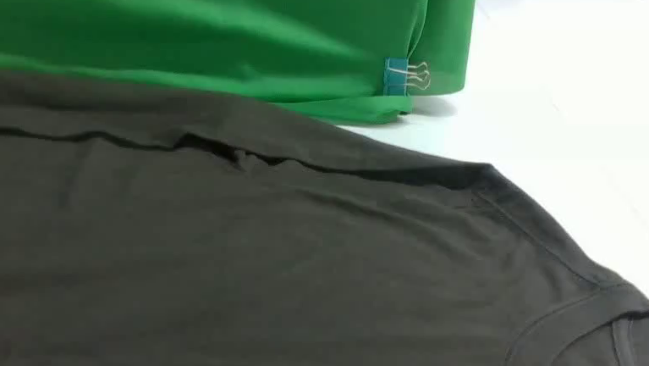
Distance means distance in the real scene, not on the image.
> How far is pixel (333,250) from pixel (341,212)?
Best guess: 0.043 metres.
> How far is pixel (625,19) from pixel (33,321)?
Best guess: 0.870 metres.
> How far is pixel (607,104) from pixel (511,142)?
Best guess: 0.156 metres.
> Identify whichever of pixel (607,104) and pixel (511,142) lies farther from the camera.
Pixel (607,104).
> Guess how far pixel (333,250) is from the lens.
0.440 metres or so.
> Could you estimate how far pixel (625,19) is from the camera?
Maybe 0.996 metres.
